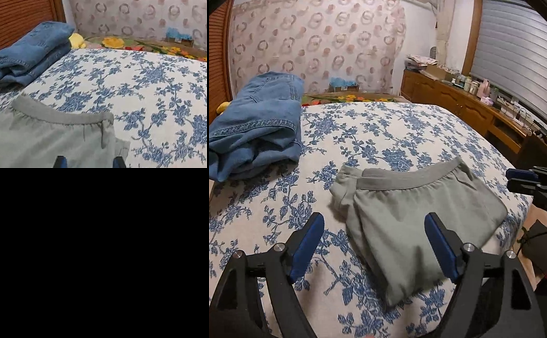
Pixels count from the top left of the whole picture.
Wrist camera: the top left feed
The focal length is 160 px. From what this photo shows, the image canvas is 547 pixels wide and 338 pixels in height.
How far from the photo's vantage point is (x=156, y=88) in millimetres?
300

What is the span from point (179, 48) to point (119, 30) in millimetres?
1001

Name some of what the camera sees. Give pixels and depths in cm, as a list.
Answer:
- flowered bedspread [182,112]: 23.9 cm

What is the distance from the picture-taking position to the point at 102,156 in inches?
6.82

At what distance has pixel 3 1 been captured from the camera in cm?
75.8

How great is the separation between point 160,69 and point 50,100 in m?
0.249

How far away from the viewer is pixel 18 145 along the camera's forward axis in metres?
0.181

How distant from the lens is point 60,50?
477 mm

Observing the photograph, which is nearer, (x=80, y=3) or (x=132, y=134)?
(x=132, y=134)

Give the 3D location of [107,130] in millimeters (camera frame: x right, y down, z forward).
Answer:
(6, 58, 202)

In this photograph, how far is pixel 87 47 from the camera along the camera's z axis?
132.2 cm

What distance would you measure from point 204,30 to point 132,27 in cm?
91.8

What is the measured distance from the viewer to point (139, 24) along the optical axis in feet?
6.459

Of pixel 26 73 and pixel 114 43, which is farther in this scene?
pixel 114 43

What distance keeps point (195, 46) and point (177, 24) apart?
33.7 cm

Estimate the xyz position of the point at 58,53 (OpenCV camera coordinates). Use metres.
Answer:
(-0.129, -0.092, 0.466)

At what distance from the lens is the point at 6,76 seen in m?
0.352

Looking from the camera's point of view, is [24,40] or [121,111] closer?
[121,111]
